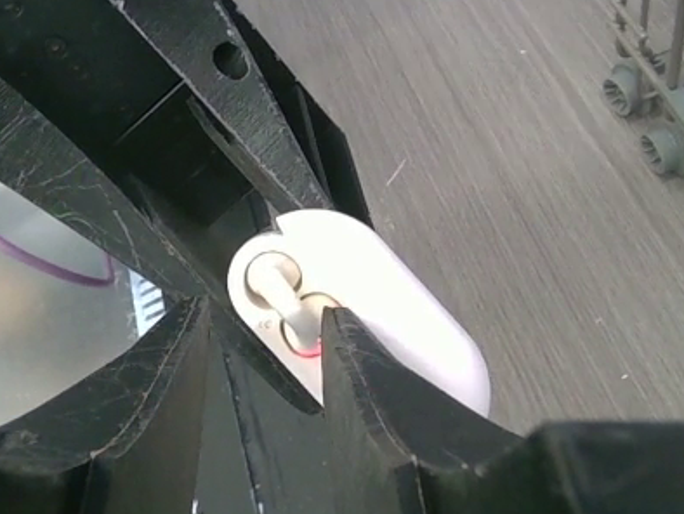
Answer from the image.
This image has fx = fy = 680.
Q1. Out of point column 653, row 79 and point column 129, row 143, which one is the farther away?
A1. point column 653, row 79

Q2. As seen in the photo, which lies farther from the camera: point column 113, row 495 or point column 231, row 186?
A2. point column 231, row 186

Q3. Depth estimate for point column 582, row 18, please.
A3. 48.6 cm

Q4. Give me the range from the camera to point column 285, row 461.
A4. 43.7 cm

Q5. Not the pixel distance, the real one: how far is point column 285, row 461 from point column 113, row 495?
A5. 39.1 cm

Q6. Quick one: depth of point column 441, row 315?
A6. 15.1 cm

